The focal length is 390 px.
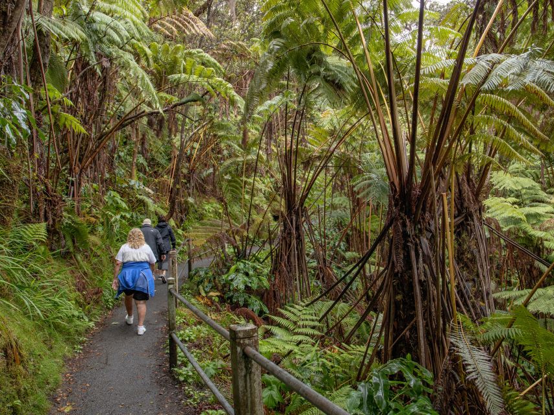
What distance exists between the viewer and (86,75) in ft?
23.7

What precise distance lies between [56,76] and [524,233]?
7.79 metres

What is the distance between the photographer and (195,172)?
12850mm

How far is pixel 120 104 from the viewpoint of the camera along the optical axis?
835cm

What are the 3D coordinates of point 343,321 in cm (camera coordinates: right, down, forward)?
(81, 139, 472)

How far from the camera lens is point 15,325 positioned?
13.0 ft

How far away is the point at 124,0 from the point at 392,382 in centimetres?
758

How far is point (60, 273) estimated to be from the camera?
5.69 metres

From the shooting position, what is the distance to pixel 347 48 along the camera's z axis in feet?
10.7

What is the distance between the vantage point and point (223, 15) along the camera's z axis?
16683 mm

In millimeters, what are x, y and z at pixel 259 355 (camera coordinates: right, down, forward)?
(-85, 727, 1919)

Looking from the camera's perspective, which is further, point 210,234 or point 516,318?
point 210,234

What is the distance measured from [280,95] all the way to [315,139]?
1116mm

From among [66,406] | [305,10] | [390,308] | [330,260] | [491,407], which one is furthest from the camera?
[330,260]

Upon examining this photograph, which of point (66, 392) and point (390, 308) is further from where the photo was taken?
point (66, 392)

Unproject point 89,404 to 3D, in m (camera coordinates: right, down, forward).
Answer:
(-1.76, 1.86, 3.72)

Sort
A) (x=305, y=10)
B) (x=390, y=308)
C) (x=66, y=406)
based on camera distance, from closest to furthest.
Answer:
(x=390, y=308), (x=66, y=406), (x=305, y=10)

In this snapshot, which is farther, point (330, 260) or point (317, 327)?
point (330, 260)

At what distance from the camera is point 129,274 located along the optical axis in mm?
5326

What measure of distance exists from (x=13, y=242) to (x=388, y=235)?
473 cm

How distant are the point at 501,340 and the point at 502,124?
59.5 inches

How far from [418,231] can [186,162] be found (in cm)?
1137

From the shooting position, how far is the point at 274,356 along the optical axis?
3786 millimetres
